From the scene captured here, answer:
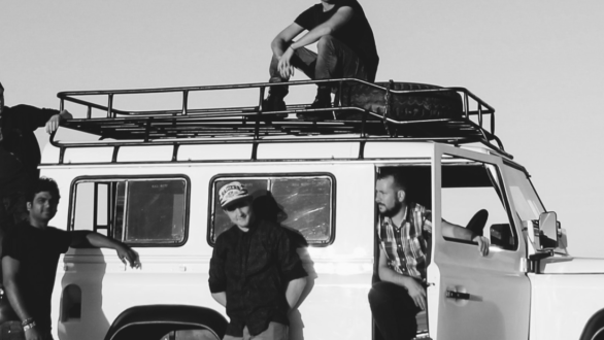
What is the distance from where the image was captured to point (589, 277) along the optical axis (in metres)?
7.24

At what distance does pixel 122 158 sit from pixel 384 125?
204 centimetres

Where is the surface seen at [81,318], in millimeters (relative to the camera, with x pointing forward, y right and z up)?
(7688, -1670, -1132)

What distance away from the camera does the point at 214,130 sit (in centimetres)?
839

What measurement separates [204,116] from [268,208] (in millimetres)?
1047

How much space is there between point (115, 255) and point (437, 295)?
2.48m

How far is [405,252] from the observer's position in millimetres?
7226

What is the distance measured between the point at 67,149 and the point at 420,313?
3.04 m

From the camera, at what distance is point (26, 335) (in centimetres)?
716

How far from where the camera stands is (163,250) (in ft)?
24.9

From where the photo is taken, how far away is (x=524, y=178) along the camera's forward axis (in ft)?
27.0

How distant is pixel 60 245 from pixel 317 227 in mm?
1888

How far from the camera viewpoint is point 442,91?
24.6 feet

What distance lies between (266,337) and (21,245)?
6.12 ft

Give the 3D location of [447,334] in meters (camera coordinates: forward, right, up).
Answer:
(6.80, 0.99, -1.12)

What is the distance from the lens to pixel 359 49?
8568 millimetres

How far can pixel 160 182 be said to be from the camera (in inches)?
305

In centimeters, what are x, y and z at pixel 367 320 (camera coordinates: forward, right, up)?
(708, 46, -107)
